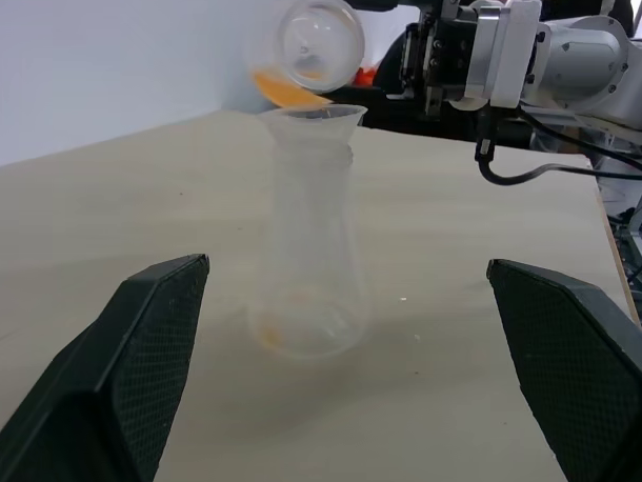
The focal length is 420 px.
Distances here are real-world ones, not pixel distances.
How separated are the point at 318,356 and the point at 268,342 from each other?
3.4cm

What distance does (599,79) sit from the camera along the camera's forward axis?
10.06 inches

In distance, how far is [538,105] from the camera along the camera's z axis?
0.881ft

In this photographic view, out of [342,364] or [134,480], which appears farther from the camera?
[342,364]

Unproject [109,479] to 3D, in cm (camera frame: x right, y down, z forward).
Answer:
(-3.1, 3.5, 6.0)

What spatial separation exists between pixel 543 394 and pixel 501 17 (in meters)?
0.224

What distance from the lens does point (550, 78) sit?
25.0 cm

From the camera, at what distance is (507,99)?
239 millimetres

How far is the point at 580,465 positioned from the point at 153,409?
0.234 feet

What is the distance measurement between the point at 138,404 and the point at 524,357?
74 millimetres

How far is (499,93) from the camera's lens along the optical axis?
240mm

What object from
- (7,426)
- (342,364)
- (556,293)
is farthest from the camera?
(342,364)

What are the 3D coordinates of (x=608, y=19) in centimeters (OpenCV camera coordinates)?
(17.9, -13.8, 25.4)

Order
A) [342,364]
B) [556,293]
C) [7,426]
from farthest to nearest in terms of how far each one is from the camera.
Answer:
1. [342,364]
2. [556,293]
3. [7,426]

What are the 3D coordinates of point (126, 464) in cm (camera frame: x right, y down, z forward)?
(-2.9, 3.4, 6.2)

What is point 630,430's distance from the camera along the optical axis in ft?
0.190

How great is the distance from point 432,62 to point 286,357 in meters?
0.198

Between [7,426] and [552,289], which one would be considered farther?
[552,289]

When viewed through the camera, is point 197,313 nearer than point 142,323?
No

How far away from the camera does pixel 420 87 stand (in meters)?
0.280

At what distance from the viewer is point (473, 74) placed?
0.242 m

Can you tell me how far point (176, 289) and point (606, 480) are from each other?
0.257 feet

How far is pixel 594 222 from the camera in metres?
0.470
